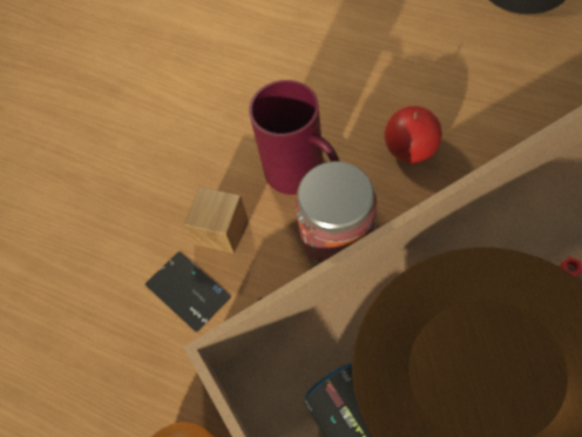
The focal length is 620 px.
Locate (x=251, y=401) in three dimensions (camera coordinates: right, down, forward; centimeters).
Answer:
(-3.9, 18.2, 60.9)

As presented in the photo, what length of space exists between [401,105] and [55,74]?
465 millimetres

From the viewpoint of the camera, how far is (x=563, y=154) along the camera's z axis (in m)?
0.708

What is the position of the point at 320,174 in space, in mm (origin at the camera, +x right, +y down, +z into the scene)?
(30, -43, 611)

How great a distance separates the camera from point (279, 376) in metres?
0.618

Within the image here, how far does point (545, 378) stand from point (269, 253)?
31.1 centimetres

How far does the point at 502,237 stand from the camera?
66.6cm

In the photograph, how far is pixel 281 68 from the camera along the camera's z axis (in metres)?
0.814

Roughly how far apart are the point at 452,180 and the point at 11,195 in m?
0.529

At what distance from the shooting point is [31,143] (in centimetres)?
79.5

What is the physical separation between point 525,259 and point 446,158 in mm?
189

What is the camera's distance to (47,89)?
2.742 feet

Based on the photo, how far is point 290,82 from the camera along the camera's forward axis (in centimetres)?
65.4

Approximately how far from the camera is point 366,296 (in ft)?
2.131
